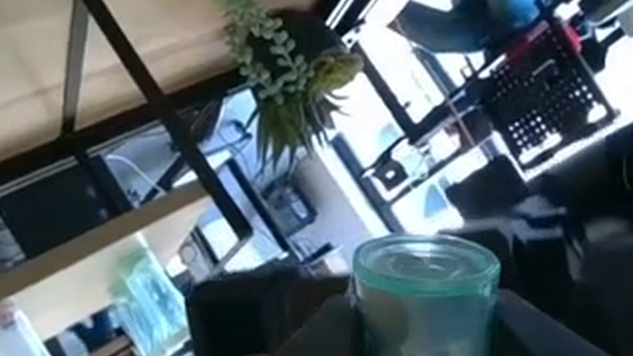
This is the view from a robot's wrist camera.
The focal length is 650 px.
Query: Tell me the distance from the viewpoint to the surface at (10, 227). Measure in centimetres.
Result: 269.5 centimetres
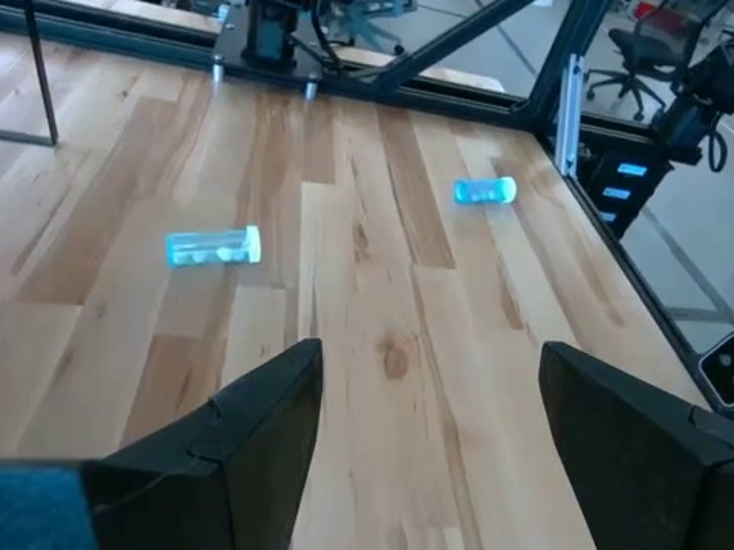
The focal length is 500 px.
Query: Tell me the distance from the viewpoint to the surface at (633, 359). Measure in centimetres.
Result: 38.6 centimetres
